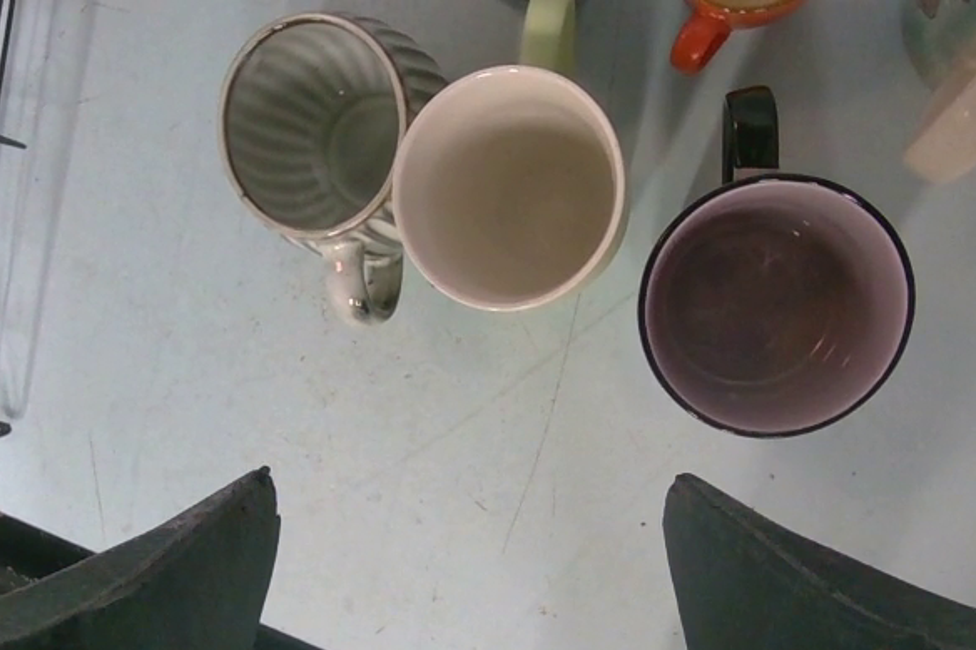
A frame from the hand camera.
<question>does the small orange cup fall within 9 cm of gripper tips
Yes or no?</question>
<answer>no</answer>
